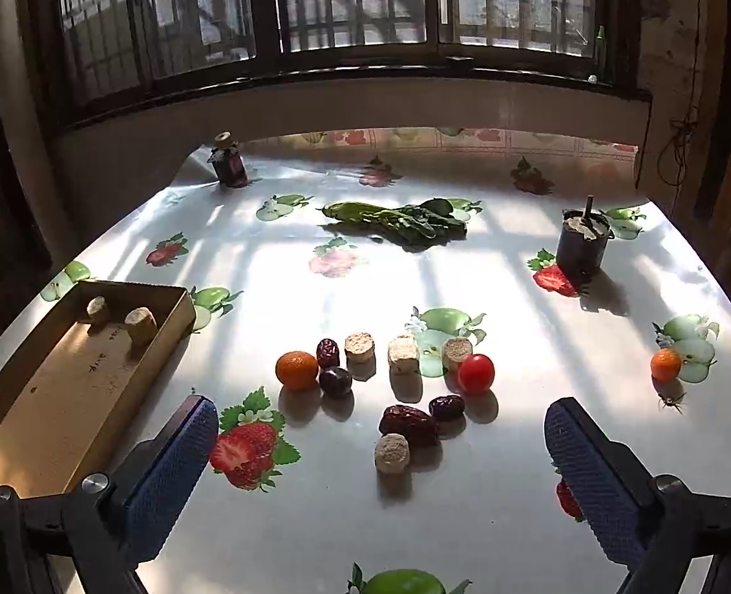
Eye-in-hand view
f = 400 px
<question>is the small dark bottle near column 229, row 163 more distant from the lens than the red tomato near column 476, row 372</question>
<answer>yes</answer>
<question>Say how far the spot at column 644, row 323 is from the red tomato near column 476, row 372.</question>
<answer>about 21.4 cm</answer>
<question>Range to the fruit-print tablecloth near column 452, row 516?</question>
<answer>about 23.1 cm</answer>
<question>Checking: how far is the small dark bottle near column 229, row 163 from the dark cup near column 581, row 241?</question>
<answer>about 61.3 cm</answer>
<question>Please tell me the depth of the spot at column 361, row 8 as seen from the camera.</question>
<answer>about 113.8 cm</answer>
<question>i need the depth for the dark cup near column 581, row 241</question>
<answer>about 38.6 cm</answer>
<question>the depth at the spot at column 653, row 368?</question>
<answer>about 28.7 cm</answer>
